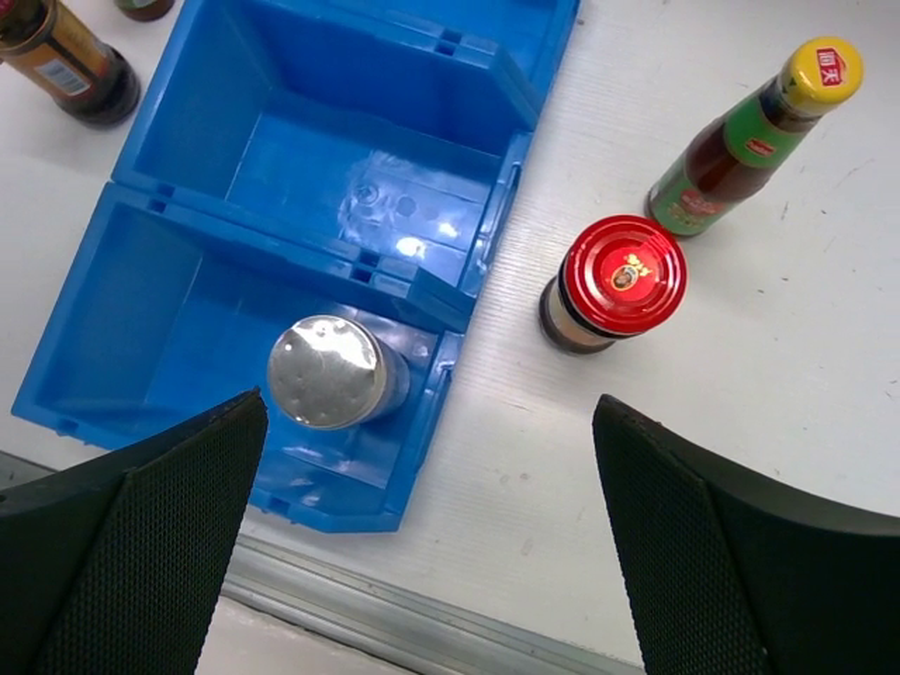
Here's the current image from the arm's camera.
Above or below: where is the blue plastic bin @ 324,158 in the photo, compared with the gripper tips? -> above
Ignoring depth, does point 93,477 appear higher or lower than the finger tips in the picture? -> lower
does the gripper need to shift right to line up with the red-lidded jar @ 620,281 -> yes
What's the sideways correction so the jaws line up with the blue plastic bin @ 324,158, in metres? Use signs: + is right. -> -0.10
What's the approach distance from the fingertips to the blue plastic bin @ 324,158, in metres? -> 0.32
